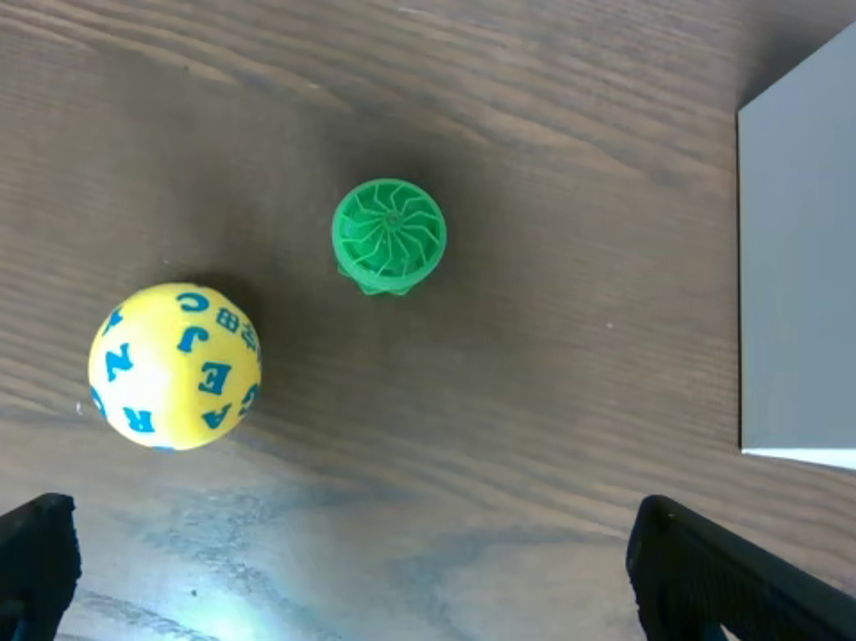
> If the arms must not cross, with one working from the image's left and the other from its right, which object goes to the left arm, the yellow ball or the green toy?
the yellow ball
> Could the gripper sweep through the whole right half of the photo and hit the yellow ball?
no
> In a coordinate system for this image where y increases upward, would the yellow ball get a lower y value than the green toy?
yes
